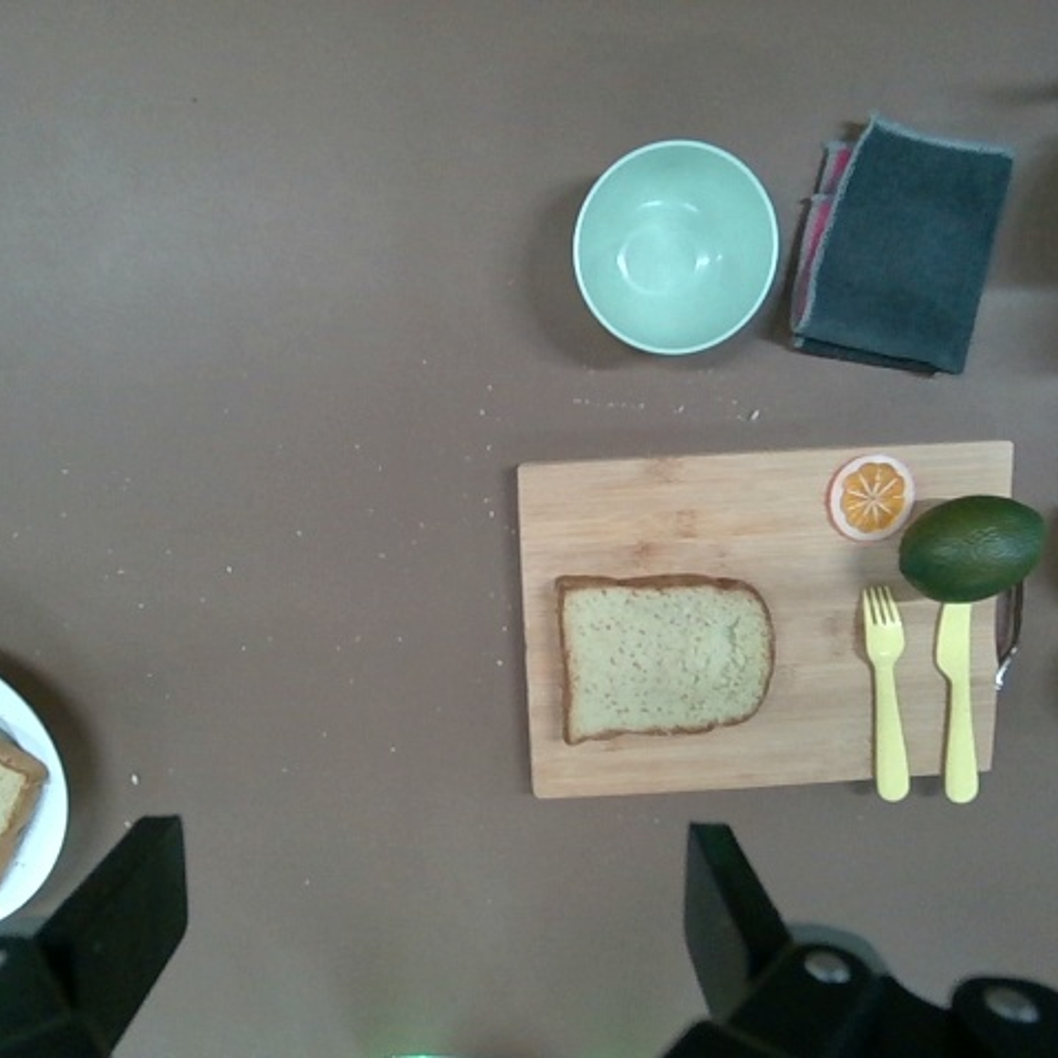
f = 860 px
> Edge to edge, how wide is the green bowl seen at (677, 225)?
0.12 m
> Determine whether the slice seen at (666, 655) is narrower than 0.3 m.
Yep
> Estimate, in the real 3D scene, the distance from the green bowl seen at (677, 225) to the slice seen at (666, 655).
0.27 m
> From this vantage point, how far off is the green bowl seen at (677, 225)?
0.53 m
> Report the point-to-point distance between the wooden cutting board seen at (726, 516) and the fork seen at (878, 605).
0.12 m
